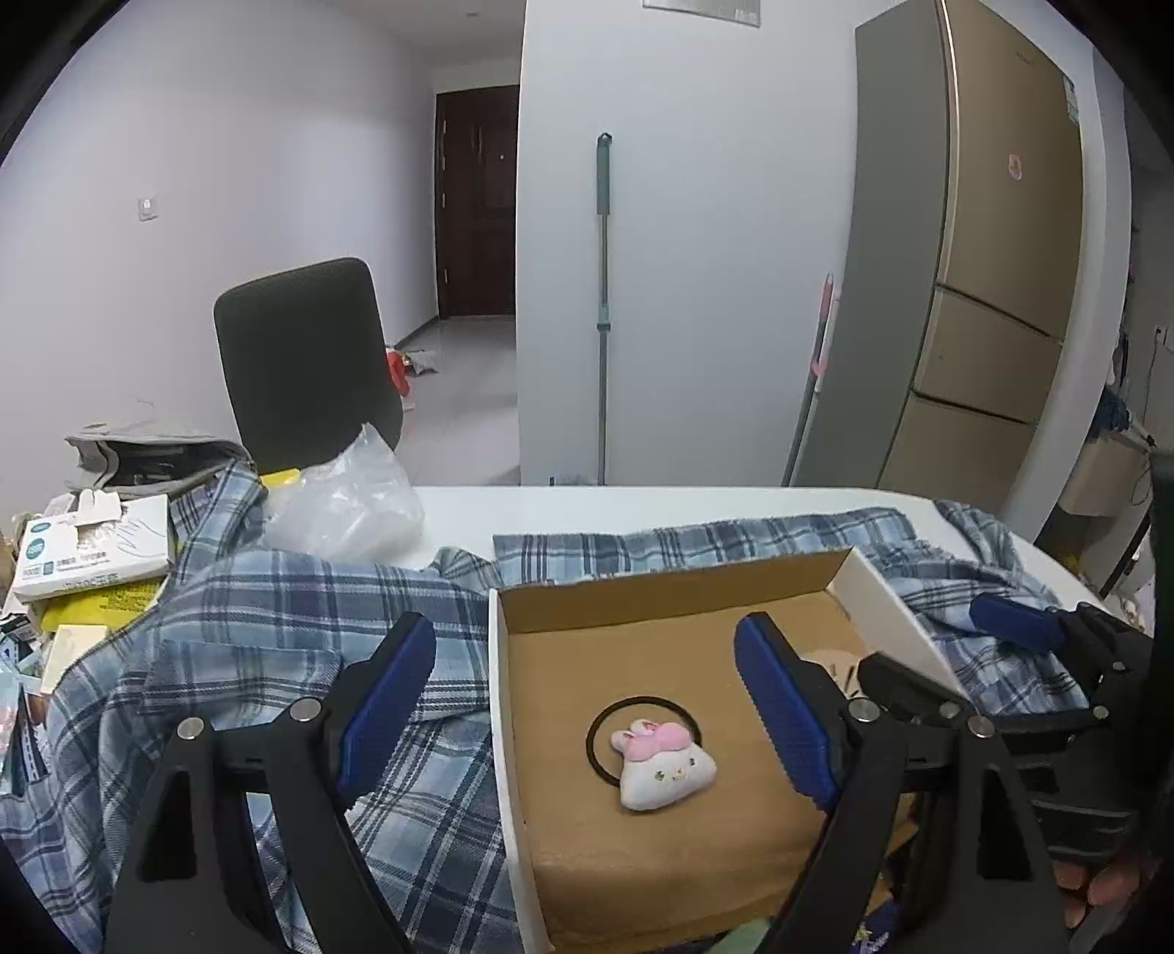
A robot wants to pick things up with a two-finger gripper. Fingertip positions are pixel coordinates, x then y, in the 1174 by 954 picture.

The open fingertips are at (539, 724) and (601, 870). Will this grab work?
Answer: No

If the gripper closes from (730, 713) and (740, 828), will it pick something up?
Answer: No

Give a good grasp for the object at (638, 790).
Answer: [[603, 708], [713, 816]]

